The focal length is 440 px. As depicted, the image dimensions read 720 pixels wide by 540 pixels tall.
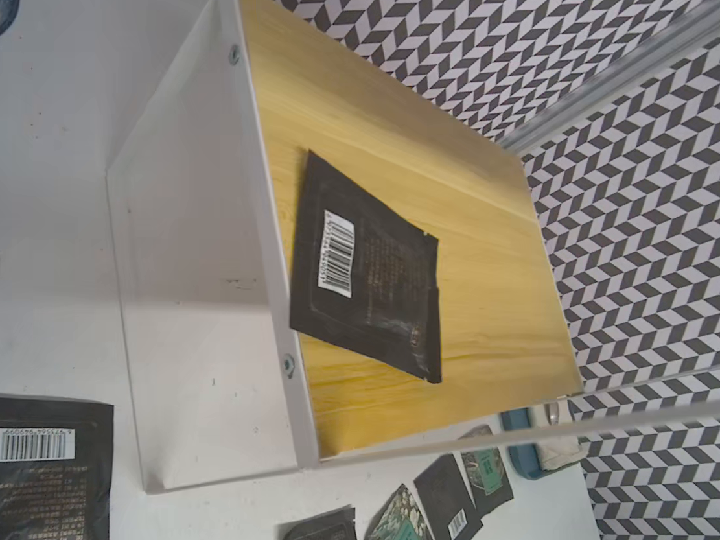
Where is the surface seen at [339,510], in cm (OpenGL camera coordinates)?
(-1.7, -19.7, -35.5)

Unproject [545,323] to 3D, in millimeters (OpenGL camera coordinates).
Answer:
(135, -40, -336)

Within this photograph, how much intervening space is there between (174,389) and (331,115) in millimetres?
207

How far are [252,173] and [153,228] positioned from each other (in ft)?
0.568

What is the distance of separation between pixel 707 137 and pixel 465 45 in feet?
1.274

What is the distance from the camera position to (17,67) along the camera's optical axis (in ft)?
0.971

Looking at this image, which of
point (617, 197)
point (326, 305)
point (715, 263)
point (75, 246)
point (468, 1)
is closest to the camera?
point (326, 305)

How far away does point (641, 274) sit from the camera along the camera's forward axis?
78.6 cm

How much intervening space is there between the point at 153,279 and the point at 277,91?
17.5 cm

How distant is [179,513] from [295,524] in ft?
0.318

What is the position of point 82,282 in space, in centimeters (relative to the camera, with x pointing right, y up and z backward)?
(-18.8, -0.9, -27.6)

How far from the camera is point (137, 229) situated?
312 mm

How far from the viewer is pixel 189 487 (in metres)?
0.270

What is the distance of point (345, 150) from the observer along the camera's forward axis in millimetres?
230

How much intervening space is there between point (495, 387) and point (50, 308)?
281mm

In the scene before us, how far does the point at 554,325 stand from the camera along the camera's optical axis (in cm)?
34.8

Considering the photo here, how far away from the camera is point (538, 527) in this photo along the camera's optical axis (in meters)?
0.591

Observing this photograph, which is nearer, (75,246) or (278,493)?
(75,246)

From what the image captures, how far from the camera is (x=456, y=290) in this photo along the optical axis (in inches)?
10.43

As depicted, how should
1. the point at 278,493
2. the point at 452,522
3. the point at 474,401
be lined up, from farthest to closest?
the point at 452,522
the point at 278,493
the point at 474,401

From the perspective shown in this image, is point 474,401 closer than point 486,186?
Yes

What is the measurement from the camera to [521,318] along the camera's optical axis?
1.025ft
